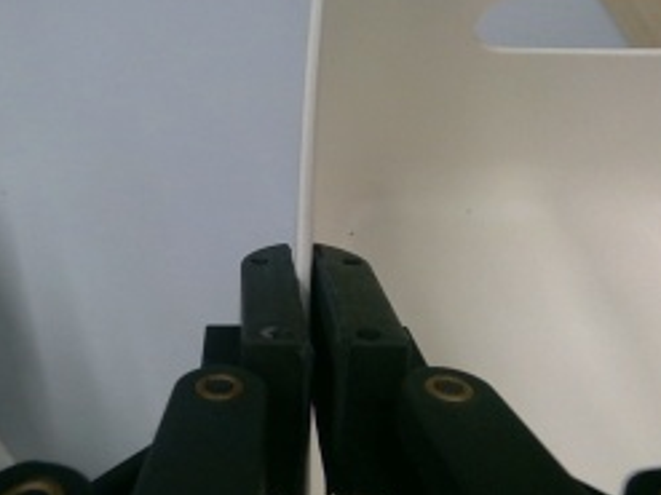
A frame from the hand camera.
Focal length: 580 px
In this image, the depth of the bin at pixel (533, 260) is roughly 25 cm.
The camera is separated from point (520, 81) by 22 cm.
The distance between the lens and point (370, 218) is 25 cm.
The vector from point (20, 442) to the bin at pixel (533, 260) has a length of 22 cm.
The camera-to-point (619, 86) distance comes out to 23 cm.
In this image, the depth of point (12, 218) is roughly 24 cm.
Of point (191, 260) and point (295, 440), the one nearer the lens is point (295, 440).
